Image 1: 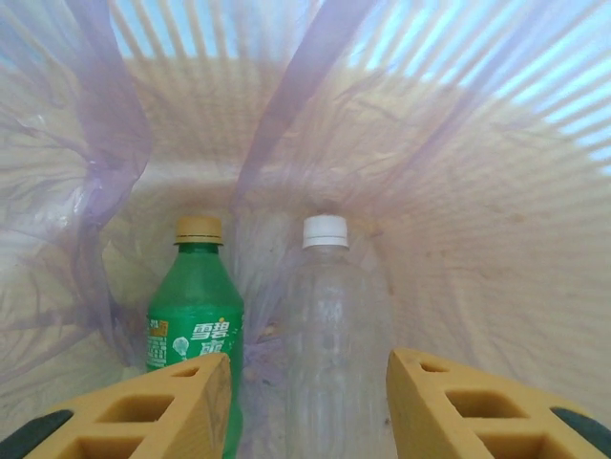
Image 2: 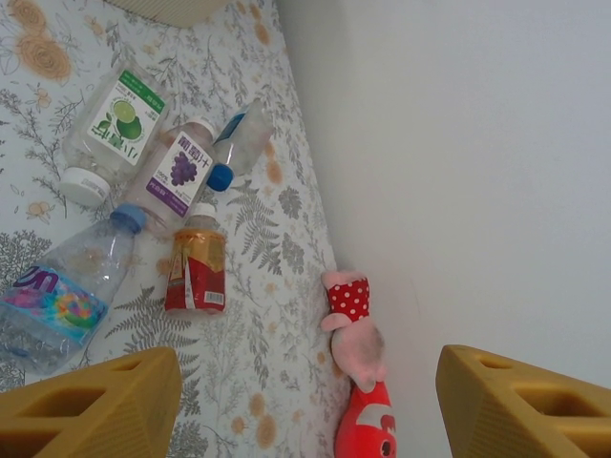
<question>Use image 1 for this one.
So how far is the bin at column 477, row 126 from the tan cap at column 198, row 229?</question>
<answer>16.6cm.</answer>
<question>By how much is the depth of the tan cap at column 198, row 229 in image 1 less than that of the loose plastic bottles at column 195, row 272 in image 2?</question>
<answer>16.7cm.</answer>
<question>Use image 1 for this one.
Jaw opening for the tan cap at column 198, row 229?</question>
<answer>1.6cm.</answer>
